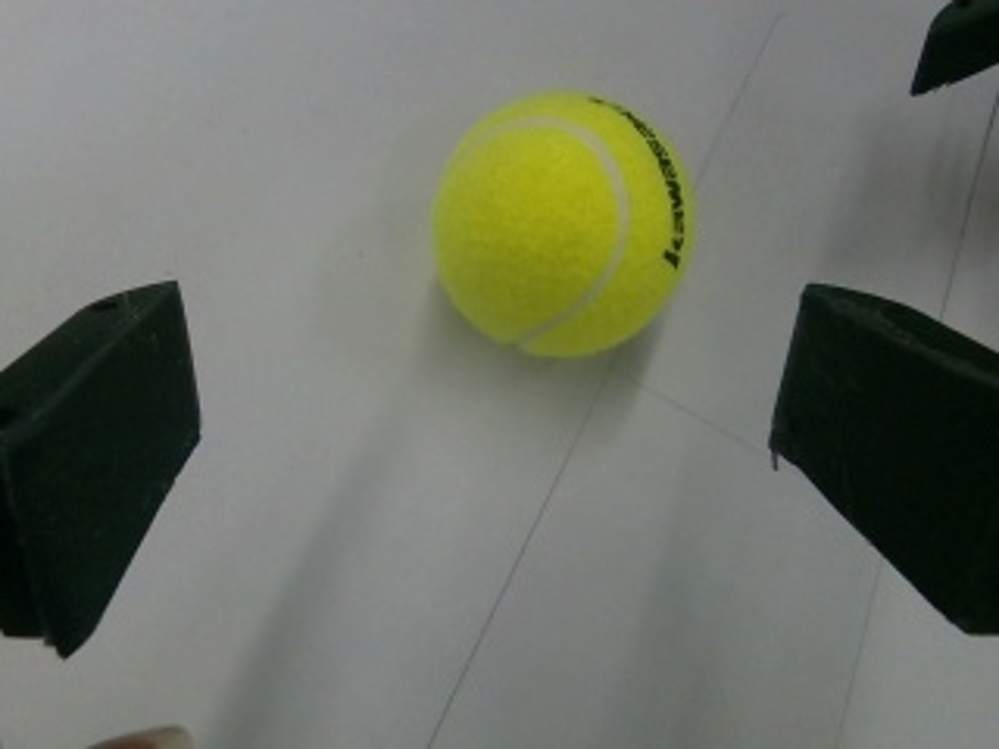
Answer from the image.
what depth is the tennis ball at
In cm, please.
15 centimeters

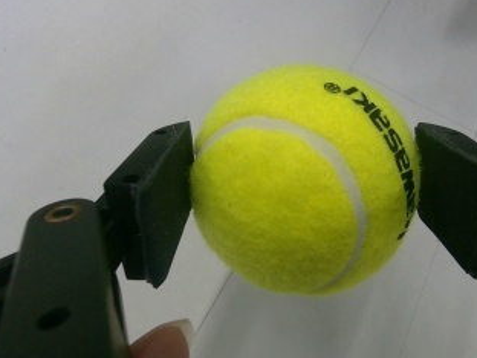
what depth is the tennis ball at
In cm, please.
8 centimeters

